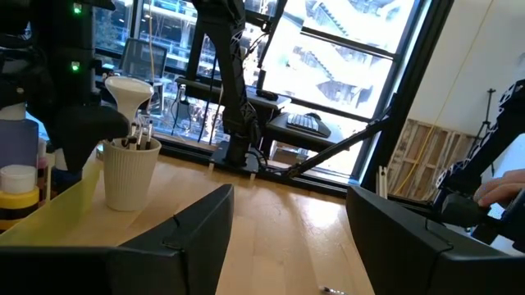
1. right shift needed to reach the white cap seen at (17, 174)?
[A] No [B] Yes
A
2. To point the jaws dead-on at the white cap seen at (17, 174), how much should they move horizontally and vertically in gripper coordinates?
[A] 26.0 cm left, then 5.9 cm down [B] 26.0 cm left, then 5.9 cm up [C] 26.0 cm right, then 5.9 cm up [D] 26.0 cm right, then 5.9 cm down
A
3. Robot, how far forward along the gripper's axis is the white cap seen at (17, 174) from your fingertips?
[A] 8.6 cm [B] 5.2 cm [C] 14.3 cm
C
